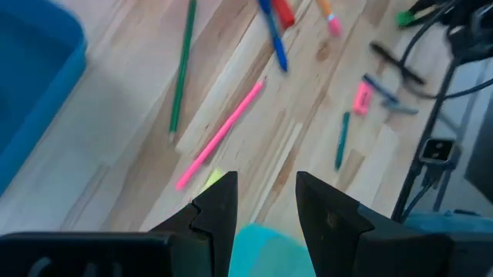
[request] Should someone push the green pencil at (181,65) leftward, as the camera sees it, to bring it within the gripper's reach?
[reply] no
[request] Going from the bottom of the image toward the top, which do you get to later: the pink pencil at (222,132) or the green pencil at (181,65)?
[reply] the green pencil
